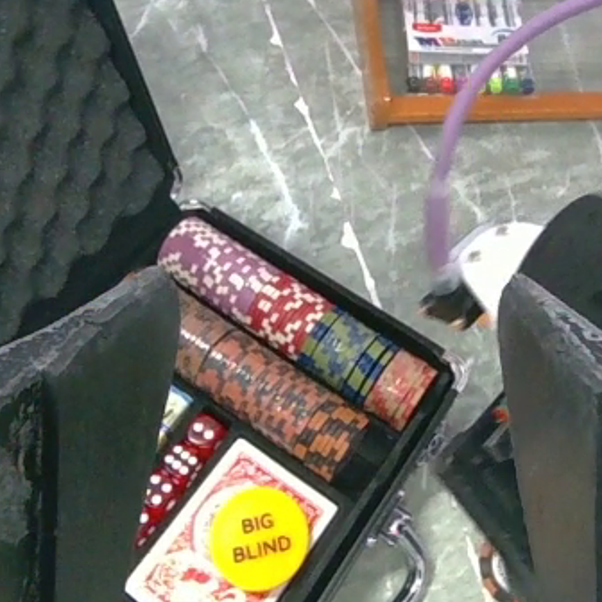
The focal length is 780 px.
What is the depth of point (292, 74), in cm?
60.6
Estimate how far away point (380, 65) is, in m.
0.571
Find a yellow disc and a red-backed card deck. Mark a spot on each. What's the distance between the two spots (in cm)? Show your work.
Yellow disc: pixel (257, 540), depth ≈ 37.9 cm
Red-backed card deck: pixel (178, 586), depth ≈ 37.2 cm
Difference across the image ≈ 4.2 cm
Depth difference = 37.9 - 37.2 = 0.7 cm
Straight-line distance = sqrt(difference across the image^2 + depth difference^2) = sqrt(4.2^2 + 0.7^2) = 4.3 cm
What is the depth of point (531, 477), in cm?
11.9
